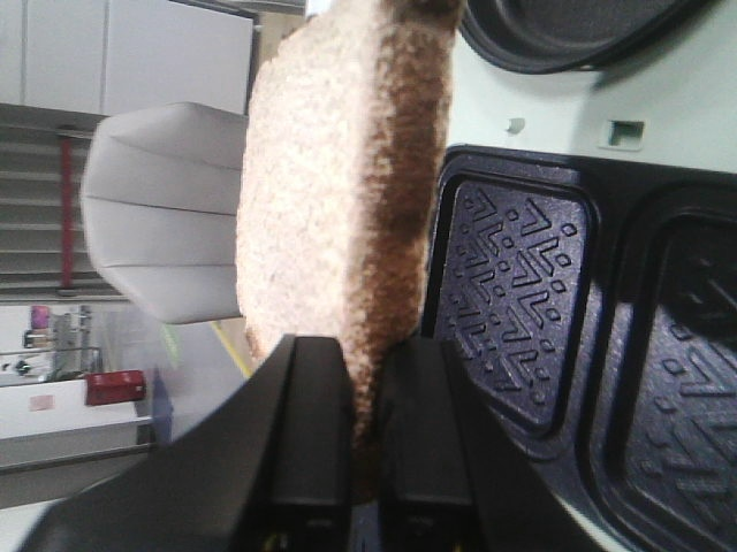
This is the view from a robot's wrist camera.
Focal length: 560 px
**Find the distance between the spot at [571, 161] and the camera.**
around 23.3 centimetres

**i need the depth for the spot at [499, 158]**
around 26.8 centimetres

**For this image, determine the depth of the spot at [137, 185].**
around 128.3 centimetres

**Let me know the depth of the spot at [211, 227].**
around 135.2 centimetres

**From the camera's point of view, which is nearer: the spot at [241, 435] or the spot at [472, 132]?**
the spot at [241, 435]

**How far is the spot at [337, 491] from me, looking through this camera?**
around 7.5 centimetres

